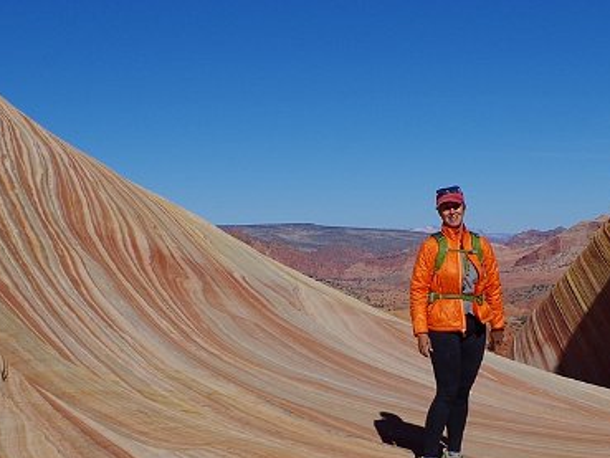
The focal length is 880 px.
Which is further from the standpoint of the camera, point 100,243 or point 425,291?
point 100,243

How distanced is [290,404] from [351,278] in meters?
64.2

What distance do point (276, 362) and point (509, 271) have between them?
56.3m

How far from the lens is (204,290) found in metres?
6.72

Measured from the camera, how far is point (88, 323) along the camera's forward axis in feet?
17.1

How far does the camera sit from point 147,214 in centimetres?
747

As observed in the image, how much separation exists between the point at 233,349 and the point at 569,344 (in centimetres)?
817

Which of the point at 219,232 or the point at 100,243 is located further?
the point at 219,232

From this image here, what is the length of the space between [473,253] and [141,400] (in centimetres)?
180

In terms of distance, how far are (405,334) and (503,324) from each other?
12.9ft

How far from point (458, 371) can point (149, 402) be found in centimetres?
156

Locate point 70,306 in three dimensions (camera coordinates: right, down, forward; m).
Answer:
(-1.35, 0.47, 5.28)

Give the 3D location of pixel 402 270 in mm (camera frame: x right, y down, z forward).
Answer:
(8237, 3538, 73388)

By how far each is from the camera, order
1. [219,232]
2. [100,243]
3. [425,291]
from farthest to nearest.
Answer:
[219,232] → [100,243] → [425,291]

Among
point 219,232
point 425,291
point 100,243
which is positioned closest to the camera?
point 425,291

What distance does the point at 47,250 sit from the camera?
5798 millimetres

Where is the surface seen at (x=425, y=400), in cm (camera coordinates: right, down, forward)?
(80, 114, 572)

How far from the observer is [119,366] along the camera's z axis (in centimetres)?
483

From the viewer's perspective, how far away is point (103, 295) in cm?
570

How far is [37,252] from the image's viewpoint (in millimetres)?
5702

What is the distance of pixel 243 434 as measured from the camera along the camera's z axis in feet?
13.6

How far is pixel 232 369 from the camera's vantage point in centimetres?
537
